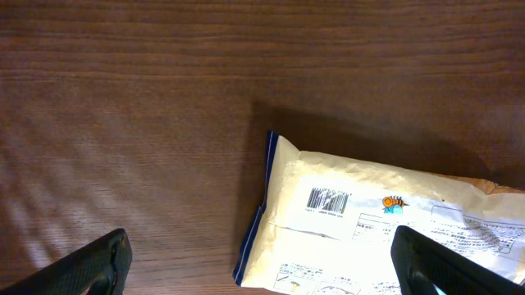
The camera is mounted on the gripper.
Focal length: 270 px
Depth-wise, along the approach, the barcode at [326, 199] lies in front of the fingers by 7.0 centimeters.
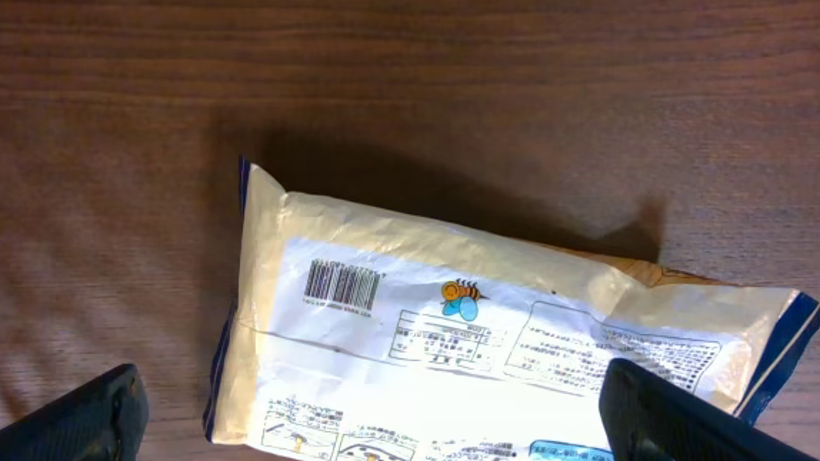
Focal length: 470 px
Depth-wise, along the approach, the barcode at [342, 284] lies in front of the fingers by 6.7 centimeters.
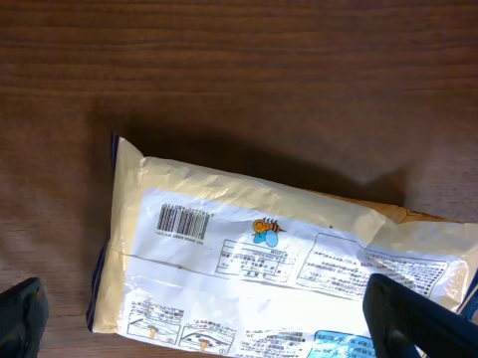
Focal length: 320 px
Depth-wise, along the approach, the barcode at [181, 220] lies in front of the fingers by 6.8 centimeters.
